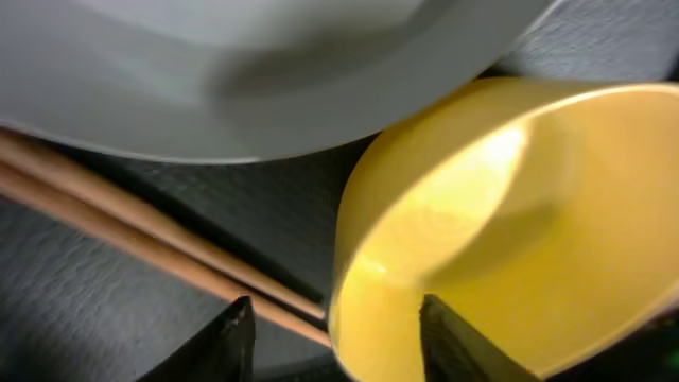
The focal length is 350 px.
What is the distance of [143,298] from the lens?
13.4 centimetres

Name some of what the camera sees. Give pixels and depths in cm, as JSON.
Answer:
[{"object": "chopsticks", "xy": [139, 227], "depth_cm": 11.1}, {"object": "yellow bowl", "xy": [509, 213], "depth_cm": 14.2}]

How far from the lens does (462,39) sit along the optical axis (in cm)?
8.8

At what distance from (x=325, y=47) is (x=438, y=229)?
8.4 cm

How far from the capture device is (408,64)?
93mm

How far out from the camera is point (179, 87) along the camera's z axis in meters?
0.092

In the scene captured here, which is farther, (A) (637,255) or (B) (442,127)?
(A) (637,255)

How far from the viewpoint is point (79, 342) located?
140 mm

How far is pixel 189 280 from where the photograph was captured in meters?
0.127

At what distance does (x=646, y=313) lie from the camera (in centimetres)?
11.8

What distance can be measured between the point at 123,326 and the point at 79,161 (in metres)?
0.077

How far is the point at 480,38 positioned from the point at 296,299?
11.9cm

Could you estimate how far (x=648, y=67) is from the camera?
12.0cm

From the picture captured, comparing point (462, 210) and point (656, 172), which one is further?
point (462, 210)

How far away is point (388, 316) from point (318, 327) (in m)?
0.043

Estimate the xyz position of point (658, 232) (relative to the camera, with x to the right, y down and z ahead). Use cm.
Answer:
(10.7, 1.4, 11.4)

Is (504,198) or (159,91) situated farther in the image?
(504,198)

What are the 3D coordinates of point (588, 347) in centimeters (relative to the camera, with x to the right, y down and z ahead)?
(9.3, 5.8, 12.8)
